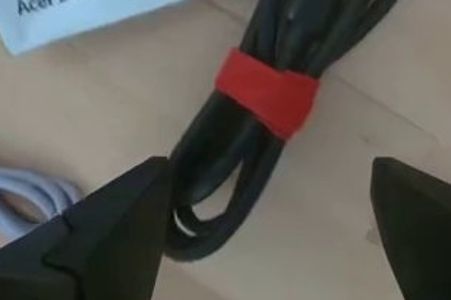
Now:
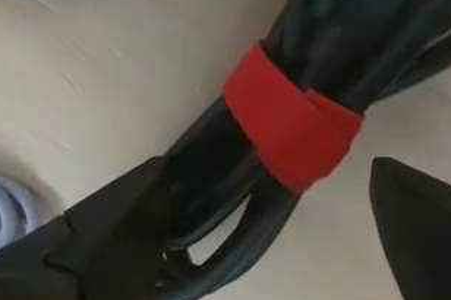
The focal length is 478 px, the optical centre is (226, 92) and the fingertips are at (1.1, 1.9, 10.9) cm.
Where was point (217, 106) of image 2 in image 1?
[213, 97]
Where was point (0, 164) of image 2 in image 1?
[57, 170]
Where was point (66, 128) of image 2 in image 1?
[103, 138]
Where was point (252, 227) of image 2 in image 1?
[249, 181]
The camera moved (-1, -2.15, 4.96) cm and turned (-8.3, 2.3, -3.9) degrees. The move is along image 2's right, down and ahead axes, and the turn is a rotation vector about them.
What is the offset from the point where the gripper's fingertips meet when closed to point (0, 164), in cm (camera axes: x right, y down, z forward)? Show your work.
Same point in image 1: (57, 170)
Lens distortion: small
With the camera's turn undone = (57, 170) rotated by (8.3, -2.3, 3.9) degrees = (35, 88)
Parallax in y = 88 - 164 = -76 px
Pixels from centre = 88 - 92 = -4 px
Depth = (focal length * move down - pixels from centre * move ahead) / parallax = (478 * (-2.15) - (-4) * 4.96) / (-76) = (-1027.7 - (-19.84)) / (-76) = -1007.86 / (-76) = 13.3 cm
Right of the camera = (x - centre x) * depth / focal length = (0 - 226) * 13.3 / 478 = -6.3 cm
Down from the camera = (y - centre y) * depth / focal length = (164 - 92) * 13.3 / 478 = 2.0 cm
From the fingertips = (right, down, depth) - fingertips = (-6.3, 2.0, 13.3) - (1.1, 1.9, 10.9) = (-7.4, 0.1, 2.4) cm
Between the fingers? no
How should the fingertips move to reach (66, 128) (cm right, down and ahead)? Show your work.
Same point in image 1: (103, 138)
Lens distortion: small
With the camera's turn undone = (103, 138) rotated by (8.3, -2.3, 3.9) degrees = (82, 60)
Parallax in y = 60 - 128 = -68 px
Pixels from centre = 60 - 92 = -32 px
Depth = (focal length * move down - pixels from centre * move ahead) / parallax = (478 * (-2.15) - (-32) * 4.96) / (-68) = (-1027.7 - (-158.72)) / (-68) = -868.98 / (-68) = 12.8 cm
Right of the camera = (x - centre x) * depth / focal length = (66 - 226) * 12.8 / 478 = -4.3 cm
Down from the camera = (y - centre y) * depth / focal length = (128 - 92) * 12.8 / 478 = 1.0 cm
From the fingertips = (right, down, depth) - fingertips = (-4.3, 1.0, 12.8) - (1.1, 1.9, 10.9) = (-5.4, -0.9, 1.9) cm
Between the fingers? no
